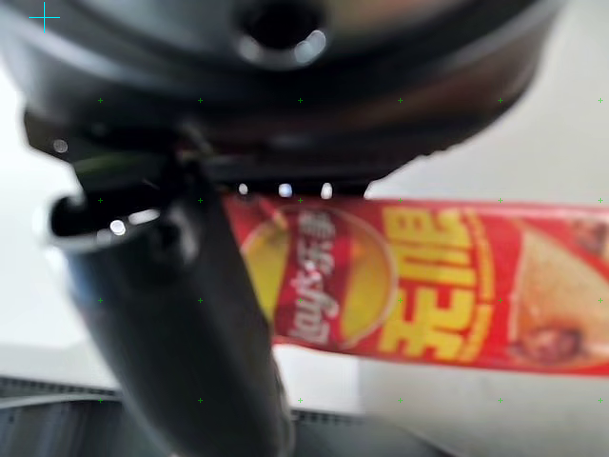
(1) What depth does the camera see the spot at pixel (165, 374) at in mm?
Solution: Approximately 69 mm.
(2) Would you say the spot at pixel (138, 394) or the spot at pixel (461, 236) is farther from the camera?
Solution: That's the spot at pixel (461, 236).
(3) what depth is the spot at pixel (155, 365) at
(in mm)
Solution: Roughly 67 mm.
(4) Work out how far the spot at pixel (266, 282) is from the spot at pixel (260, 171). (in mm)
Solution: That's roughly 38 mm.
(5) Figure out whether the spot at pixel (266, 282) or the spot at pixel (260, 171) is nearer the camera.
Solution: Going with the spot at pixel (260, 171).
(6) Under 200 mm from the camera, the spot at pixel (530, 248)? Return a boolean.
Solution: True
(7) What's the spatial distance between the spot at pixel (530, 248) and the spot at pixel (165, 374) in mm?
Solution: 118 mm or so.
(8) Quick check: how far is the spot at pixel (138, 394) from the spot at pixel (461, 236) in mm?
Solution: I get 107 mm.
